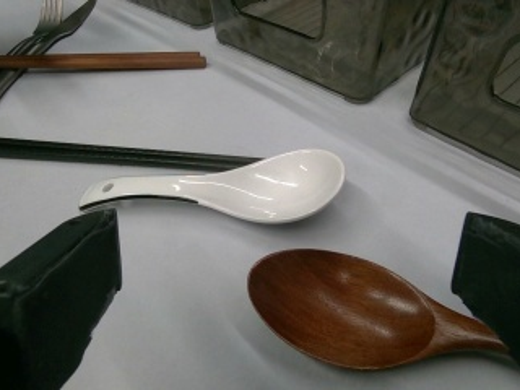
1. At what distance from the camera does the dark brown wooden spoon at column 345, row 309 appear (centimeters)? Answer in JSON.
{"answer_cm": 12.6}
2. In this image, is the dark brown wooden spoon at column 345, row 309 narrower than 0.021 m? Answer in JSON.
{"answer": false}
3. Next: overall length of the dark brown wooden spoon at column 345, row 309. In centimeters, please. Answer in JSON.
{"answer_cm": 7.5}
